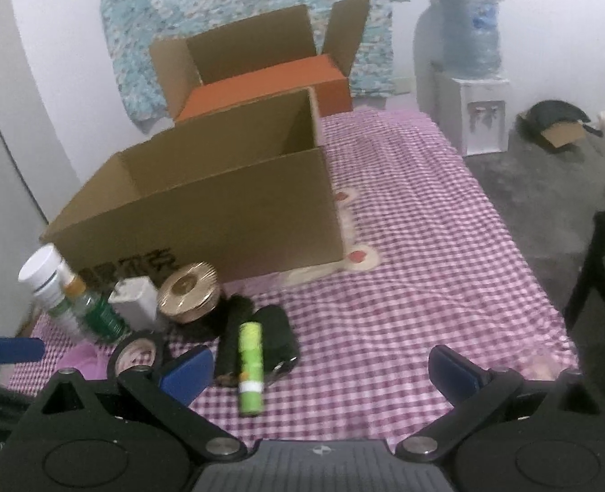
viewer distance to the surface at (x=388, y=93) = 135 centimeters.
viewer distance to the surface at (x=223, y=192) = 25 centimeters.
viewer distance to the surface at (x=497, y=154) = 128 centimeters.
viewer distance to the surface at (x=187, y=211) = 26 centimeters.
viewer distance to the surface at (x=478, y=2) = 89 centimeters.
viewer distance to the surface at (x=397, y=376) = 20 centimeters.
